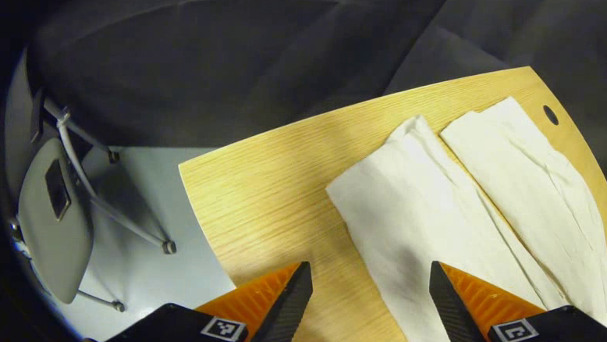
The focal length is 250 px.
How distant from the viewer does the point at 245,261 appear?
0.183 m

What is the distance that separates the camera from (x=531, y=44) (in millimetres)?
358

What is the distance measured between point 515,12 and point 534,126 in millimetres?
385

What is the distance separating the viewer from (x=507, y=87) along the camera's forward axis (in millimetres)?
334

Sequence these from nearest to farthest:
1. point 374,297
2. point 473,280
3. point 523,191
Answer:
point 473,280, point 374,297, point 523,191

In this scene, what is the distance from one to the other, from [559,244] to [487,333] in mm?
325

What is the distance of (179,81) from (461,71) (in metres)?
0.768

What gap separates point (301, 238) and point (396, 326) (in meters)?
0.121

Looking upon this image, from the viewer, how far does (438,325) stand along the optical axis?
158 mm

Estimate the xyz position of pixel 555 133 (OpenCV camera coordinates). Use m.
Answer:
(0.505, -0.085, 0.310)

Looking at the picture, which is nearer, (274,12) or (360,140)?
(360,140)

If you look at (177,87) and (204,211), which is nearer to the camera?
(204,211)

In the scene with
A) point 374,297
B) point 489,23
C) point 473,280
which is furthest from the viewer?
point 489,23

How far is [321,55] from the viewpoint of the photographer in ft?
1.882

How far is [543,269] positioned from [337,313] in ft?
0.913

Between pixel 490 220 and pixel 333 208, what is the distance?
0.181 meters

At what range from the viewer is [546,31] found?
0.290 metres

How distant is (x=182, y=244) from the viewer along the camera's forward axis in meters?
0.877

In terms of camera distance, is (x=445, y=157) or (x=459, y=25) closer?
(x=445, y=157)

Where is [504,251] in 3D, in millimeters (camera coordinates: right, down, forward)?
(216, 109, 200)

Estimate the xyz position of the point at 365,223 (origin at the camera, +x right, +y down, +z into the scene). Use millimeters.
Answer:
(51, 52, 204)

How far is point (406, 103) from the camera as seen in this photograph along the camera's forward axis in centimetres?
26.8

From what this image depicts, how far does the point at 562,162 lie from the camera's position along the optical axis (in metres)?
0.247
